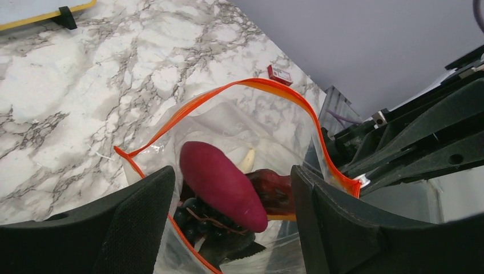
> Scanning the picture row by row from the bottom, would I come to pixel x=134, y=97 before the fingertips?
No.
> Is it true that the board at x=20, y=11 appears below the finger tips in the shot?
No.
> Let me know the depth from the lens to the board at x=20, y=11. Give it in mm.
325 millimetres.
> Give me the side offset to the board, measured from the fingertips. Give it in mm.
Left: 286 millimetres.
